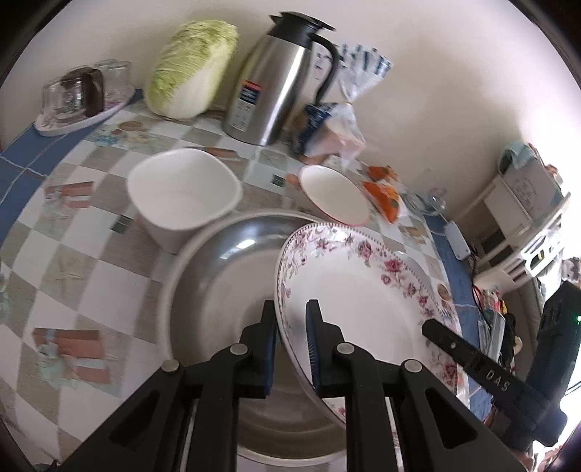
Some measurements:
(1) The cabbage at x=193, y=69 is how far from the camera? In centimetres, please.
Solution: 24.7 centimetres.
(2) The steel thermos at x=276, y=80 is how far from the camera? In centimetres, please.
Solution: 29.8 centimetres.
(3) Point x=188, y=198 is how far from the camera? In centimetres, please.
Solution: 25.6 centimetres.
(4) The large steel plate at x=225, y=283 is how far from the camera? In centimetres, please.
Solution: 19.3 centimetres.
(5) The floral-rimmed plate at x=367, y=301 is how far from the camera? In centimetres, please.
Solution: 18.3 centimetres.
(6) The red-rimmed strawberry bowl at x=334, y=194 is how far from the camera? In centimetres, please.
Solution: 33.5 centimetres.
